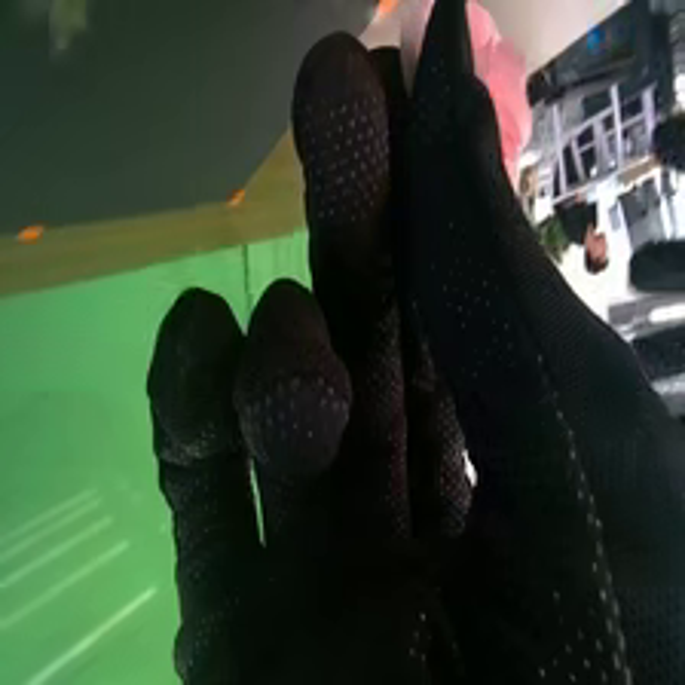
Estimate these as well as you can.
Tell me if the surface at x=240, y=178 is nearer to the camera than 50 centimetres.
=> yes
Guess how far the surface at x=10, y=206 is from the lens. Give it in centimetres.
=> about 22.3 centimetres
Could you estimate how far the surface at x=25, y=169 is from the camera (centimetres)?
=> about 20.8 centimetres
